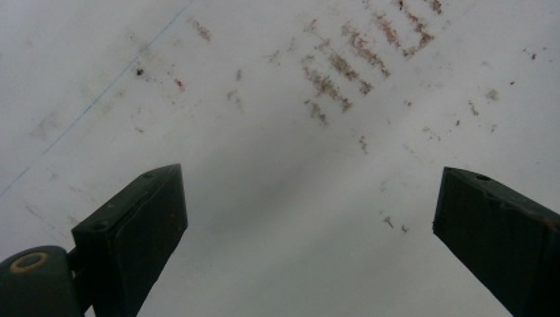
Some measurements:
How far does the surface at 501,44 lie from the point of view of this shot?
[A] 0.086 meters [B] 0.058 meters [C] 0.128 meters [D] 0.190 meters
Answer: C
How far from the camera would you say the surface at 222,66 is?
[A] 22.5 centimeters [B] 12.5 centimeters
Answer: B
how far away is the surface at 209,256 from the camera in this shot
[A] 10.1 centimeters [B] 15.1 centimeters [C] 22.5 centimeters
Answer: B
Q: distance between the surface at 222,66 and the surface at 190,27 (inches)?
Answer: 0.8 inches.
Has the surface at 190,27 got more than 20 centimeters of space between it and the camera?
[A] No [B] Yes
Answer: A
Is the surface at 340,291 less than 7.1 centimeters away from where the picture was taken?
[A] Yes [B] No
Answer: B
